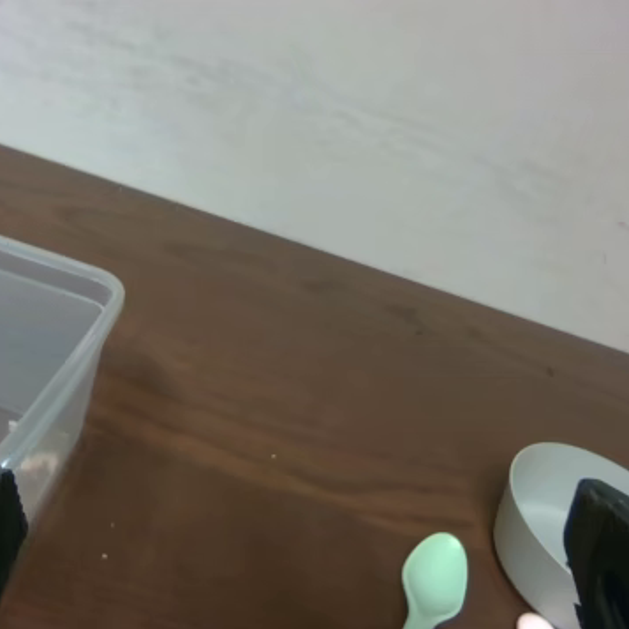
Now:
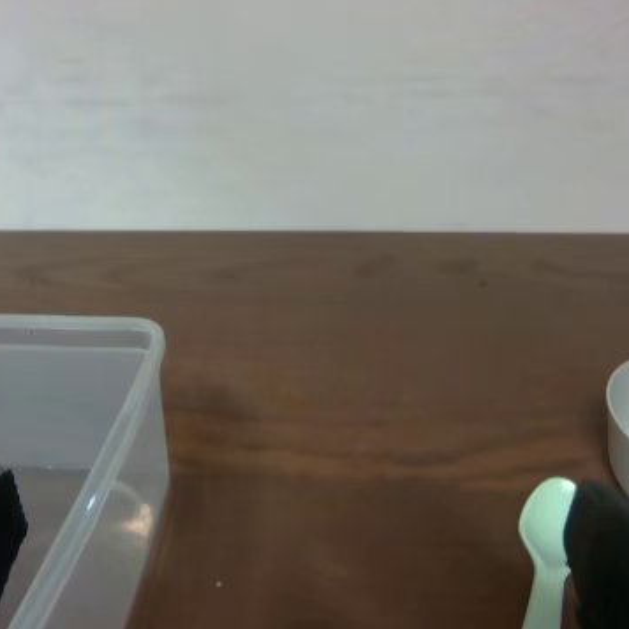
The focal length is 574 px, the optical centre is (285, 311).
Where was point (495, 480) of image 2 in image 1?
[391, 521]
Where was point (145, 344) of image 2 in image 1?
[103, 299]
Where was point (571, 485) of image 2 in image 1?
[457, 544]
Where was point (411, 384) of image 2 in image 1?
[334, 410]
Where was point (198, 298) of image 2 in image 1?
[148, 265]
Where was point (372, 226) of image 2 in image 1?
[333, 248]
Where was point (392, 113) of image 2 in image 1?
[386, 150]
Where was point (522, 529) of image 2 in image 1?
[405, 574]
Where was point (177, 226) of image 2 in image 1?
[145, 186]
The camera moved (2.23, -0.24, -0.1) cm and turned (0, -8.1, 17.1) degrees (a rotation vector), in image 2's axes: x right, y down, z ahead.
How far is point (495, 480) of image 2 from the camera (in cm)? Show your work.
In image 1: (391, 521)
Lens distortion: small
Corrected for the turn = (391, 521) rotated by (0, 8.1, -17.1) degrees = (537, 476)
Parallax in x = 537 − 495 = 42 px
Pixels from centre = 537 − 285 = 252 px
Depth = (focal length × move right − pixels from centre × move ahead) ÷ parallax = (574 × 2.23 − 252 × (-0.1)) ÷ 42 = (1280.02 − (-25.2)) ÷ 42 = 1305.22 ÷ 42 = 31.1 cm
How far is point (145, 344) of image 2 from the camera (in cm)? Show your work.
In image 1: (103, 299)
Lens distortion: small
Corrected for the turn = (103, 299) rotated by (0, 8.1, -17.1) degrees = (192, 340)
Parallax in x = 192 − 145 = 47 px
Pixels from centre = 192 − 285 = -93 px
Depth = (focal length × move right − pixels from centre × move ahead) ÷ parallax = (574 × 2.23 − (-93) × (-0.1)) ÷ 47 = (1280.02 − 9.3) ÷ 47 = 1270.72 ÷ 47 = 27.0 cm
